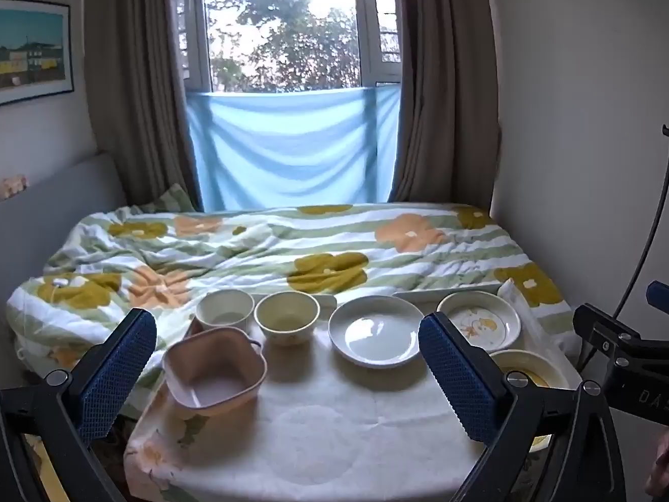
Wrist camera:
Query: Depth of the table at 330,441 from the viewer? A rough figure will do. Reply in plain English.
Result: The camera is separated from the table by 34 centimeters.
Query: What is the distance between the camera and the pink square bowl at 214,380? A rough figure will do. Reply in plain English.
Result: The pink square bowl at 214,380 appears at a camera distance of 46 centimeters.
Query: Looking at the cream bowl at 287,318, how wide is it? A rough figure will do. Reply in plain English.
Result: Side to side, the width of the cream bowl at 287,318 is about 11 centimeters.
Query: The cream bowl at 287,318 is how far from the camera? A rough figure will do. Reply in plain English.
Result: By my estimate, the cream bowl at 287,318 is 57 centimeters from the camera.
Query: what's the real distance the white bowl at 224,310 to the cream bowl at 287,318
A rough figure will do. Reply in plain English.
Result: A string stretched from the white bowl at 224,310 to the cream bowl at 287,318 would measure 13 centimeters.
